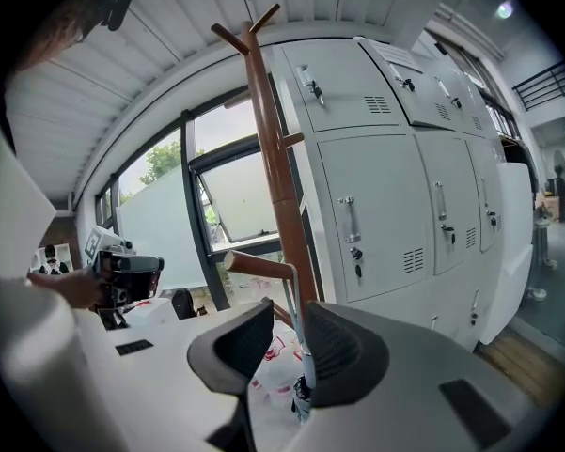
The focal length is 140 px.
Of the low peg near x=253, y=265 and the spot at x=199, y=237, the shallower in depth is the low peg near x=253, y=265.
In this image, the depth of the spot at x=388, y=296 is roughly 1 foot.
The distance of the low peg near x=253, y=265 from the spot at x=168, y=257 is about 6 feet.
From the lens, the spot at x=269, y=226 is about 5 feet away.
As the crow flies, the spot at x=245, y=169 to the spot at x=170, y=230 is 3 feet.
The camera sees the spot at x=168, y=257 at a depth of 4 feet.
